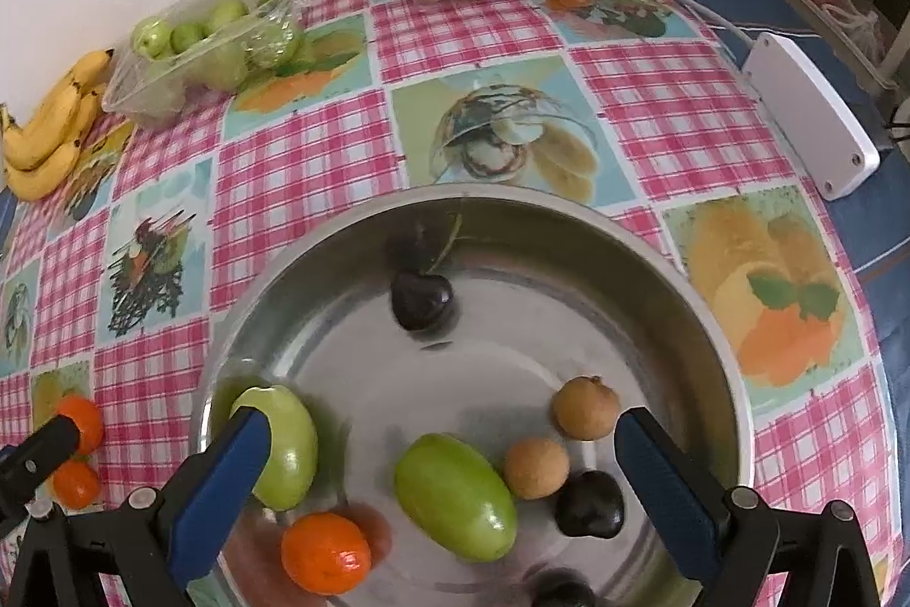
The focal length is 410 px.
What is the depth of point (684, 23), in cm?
22.4
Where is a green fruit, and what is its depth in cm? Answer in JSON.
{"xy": [447, 487], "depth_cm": 13.0}
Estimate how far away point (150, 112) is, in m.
0.245
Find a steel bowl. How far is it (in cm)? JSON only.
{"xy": [562, 294], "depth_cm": 17.5}
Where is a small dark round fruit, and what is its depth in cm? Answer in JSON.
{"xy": [421, 300], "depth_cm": 17.0}
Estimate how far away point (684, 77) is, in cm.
20.9
